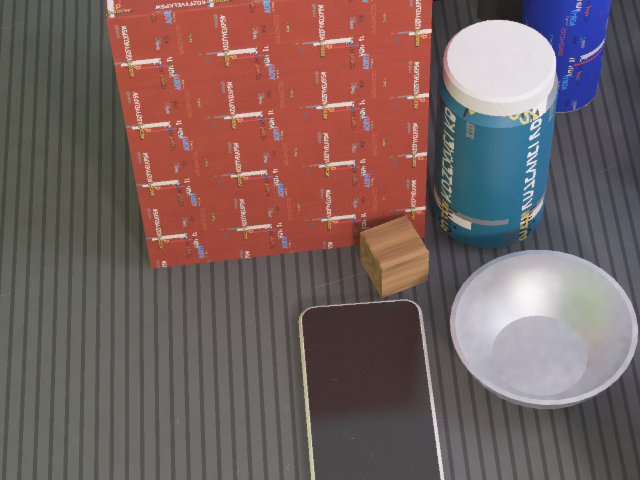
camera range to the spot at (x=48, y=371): 101 cm
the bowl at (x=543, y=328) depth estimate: 101 cm
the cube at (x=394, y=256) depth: 101 cm
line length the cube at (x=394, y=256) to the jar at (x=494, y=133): 10 cm
